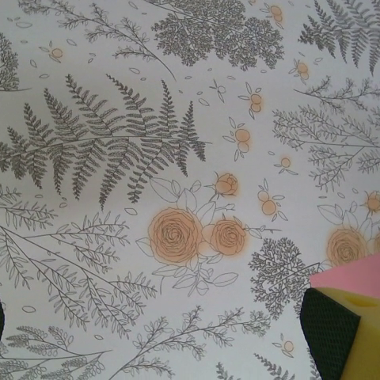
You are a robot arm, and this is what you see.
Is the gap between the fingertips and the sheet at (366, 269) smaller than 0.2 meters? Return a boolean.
False
